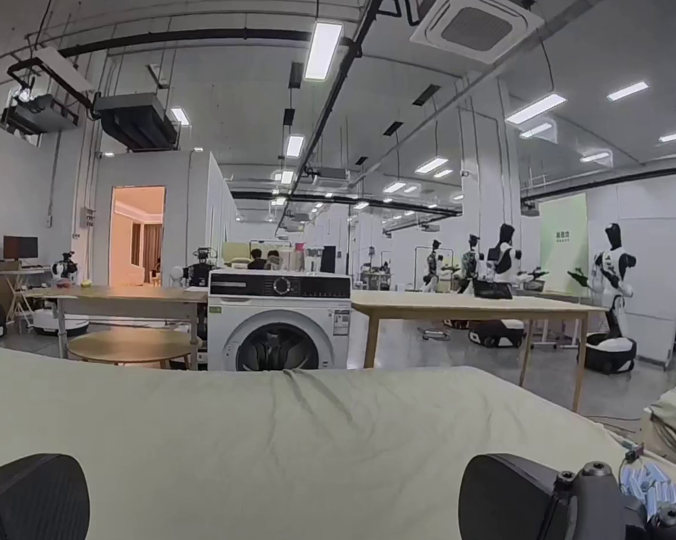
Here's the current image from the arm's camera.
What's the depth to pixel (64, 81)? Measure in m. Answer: 3.17
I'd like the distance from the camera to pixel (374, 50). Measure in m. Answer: 5.74
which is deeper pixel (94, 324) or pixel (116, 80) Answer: pixel (116, 80)
